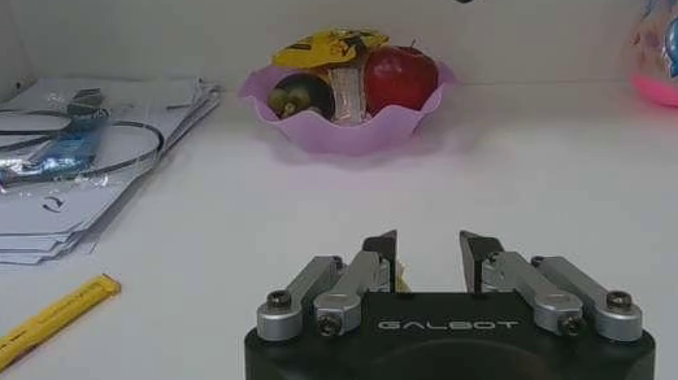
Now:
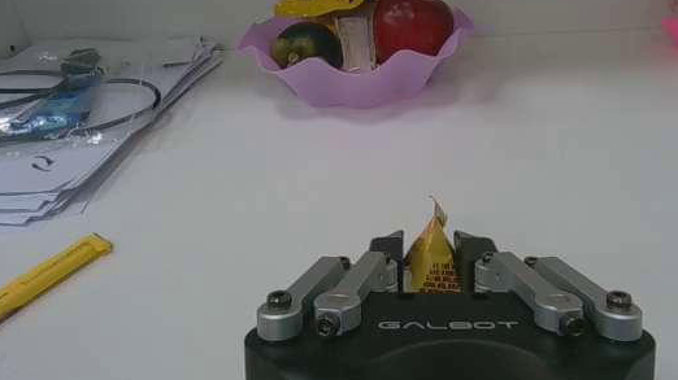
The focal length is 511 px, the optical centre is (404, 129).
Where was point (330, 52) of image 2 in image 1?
[323, 102]
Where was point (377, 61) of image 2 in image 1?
[367, 110]
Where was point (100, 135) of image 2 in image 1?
[107, 177]
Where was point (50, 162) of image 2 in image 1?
[59, 203]
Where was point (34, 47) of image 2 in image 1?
[40, 86]
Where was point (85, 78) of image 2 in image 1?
[90, 119]
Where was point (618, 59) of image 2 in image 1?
[590, 111]
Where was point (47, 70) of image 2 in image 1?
[55, 111]
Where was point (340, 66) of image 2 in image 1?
[333, 116]
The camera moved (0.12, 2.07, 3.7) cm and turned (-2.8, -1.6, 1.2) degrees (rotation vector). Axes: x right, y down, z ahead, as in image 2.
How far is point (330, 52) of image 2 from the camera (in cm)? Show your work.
Match in image 1: (323, 102)
Lens distortion: small
With the camera's turn undone = (323, 102) rotated by (2.8, 1.6, -1.2) degrees = (336, 79)
Shift in y = 79 - 52 = 27 px
Pixels from centre = 79 - 129 = -50 px
Depth = (focal length * move down - pixels from centre * move ahead) / shift = (511 * 2.07 - (-50) * 3.7) / 27 = (1057.77 - (-185)) / 27 = 1242.77 / 27 = 46.0 cm
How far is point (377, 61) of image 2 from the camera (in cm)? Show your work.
Match in image 1: (367, 110)
Lens distortion: small
With the camera's turn undone = (367, 110) rotated by (2.8, 1.6, -1.2) degrees = (381, 86)
Shift in y = 86 - 61 = 25 px
Pixels from centre = 86 - 129 = -43 px
Depth = (focal length * move down - pixels from centre * move ahead) / shift = (511 * 2.07 - (-43) * 3.7) / 25 = (1057.77 - (-159.1)) / 25 = 1216.87 / 25 = 48.7 cm
